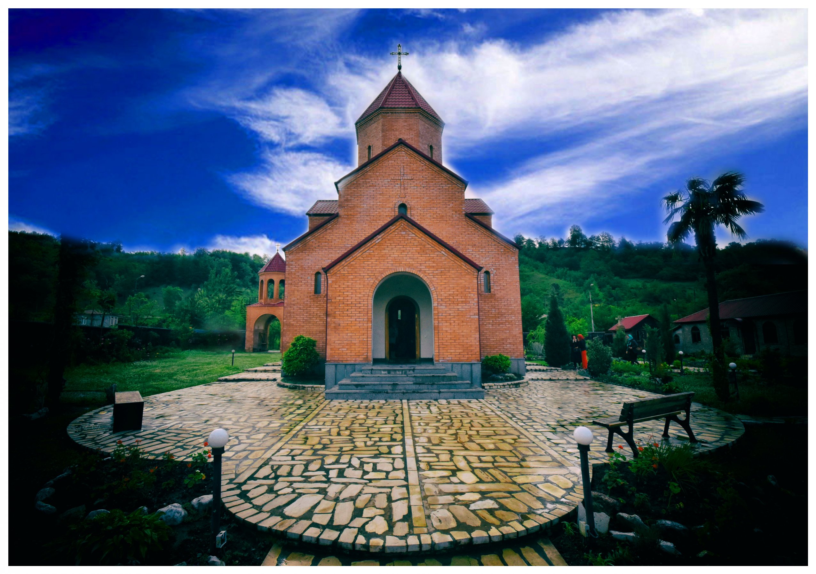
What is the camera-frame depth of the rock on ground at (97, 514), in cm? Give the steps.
Edge pixels: (85, 519), (108, 510)
Real span across the line of sight ~ 22.9 cm
Span in the image = sqrt((108 - 85)**2 + (519 - 510)**2) = 25 px
Focal length ~ 330 px
Distance from the camera = focal length * real span / span in the image = 330 * 22.9 / 25 = 302.3 cm
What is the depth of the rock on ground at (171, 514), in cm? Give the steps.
Edge pixels: (160, 519), (181, 505)
Real span across the line of sight ~ 23.8 cm
Span in the image = sqrt((181 - 160)**2 + (519 - 505)**2) = 25 px
Distance from the camera = focal length * real span / span in the image = 330 * 23.8 / 25 = 314.2 cm
